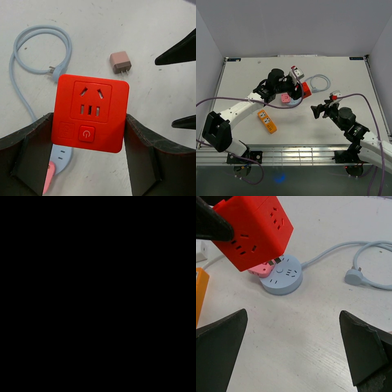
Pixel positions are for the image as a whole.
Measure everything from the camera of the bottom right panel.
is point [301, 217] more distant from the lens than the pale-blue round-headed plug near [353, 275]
Yes.
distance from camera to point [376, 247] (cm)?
Looks like 40.5 cm.
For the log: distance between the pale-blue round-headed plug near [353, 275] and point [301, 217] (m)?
Roughly 0.286 m.
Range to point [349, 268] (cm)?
I'd say 38.4 cm.
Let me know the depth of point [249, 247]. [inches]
Somewhere near 5.9 in.
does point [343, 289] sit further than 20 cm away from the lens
Yes.
